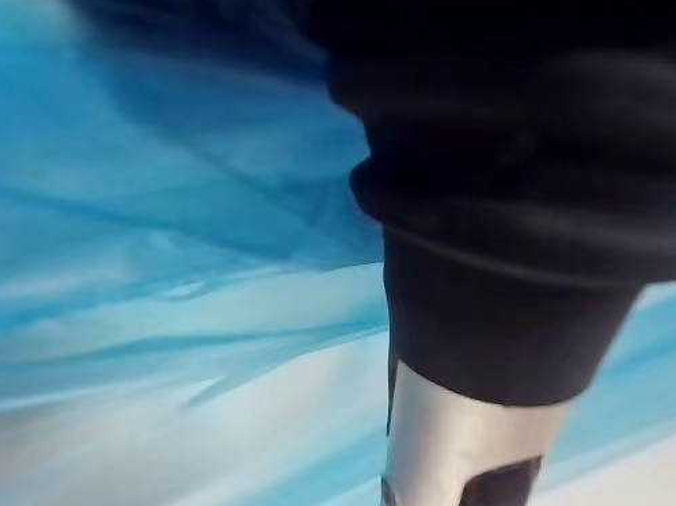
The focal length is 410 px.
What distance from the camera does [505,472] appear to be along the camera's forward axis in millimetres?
70

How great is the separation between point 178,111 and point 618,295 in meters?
0.097

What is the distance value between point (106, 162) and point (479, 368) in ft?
0.317

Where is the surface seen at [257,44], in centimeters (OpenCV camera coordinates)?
(-1.8, -4.6, 9.4)

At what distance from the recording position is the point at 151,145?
0.103 m

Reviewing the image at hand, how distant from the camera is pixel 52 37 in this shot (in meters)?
0.087

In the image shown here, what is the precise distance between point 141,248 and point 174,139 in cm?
3.2

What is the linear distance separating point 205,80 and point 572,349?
3.65 inches

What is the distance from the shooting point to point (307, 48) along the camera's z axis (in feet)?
0.315

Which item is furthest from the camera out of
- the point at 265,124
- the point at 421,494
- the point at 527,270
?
the point at 265,124

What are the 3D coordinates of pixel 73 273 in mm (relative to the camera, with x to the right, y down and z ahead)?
(-71, 6, 112)

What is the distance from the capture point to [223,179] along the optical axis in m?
0.110

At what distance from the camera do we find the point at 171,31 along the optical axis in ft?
0.297

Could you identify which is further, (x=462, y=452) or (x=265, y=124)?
(x=265, y=124)

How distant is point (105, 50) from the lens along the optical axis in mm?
90

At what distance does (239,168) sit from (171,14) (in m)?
0.036

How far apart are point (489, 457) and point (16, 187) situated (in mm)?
116

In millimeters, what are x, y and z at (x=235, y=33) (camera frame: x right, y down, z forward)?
(-22, -48, 92)

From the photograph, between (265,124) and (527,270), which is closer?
(527,270)

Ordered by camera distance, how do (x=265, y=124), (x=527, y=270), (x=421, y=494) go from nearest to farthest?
(x=527, y=270)
(x=421, y=494)
(x=265, y=124)

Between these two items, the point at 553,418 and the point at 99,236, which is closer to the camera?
the point at 553,418

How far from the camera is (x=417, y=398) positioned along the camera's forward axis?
2.76 inches

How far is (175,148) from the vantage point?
0.342ft
